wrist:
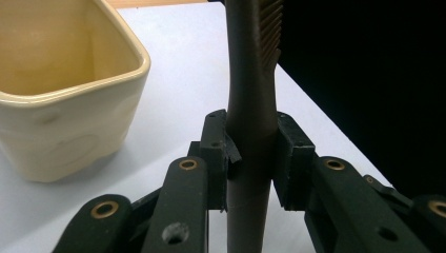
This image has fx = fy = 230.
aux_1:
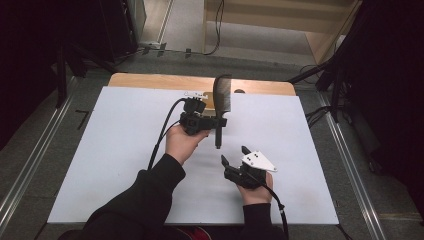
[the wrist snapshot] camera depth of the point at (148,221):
68 mm
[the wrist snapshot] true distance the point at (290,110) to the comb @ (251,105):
306 mm
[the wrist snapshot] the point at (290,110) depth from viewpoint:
372 mm
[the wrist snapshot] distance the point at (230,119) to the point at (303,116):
320 mm
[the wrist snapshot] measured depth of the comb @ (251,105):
83 mm
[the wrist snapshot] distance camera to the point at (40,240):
156 mm
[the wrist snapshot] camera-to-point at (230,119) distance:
89 mm
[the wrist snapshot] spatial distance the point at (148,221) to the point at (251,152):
43 mm
